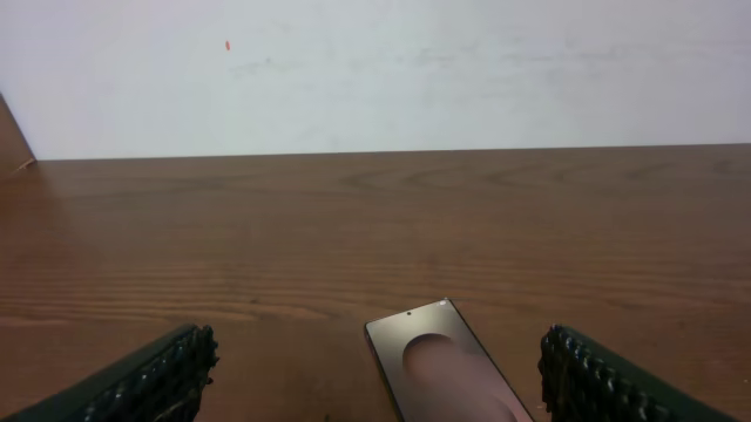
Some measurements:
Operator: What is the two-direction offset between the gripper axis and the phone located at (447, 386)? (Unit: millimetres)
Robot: Shift 47 millimetres to the right and 145 millimetres down.
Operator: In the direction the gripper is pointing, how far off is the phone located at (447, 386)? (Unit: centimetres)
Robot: It's 10.6 centimetres.
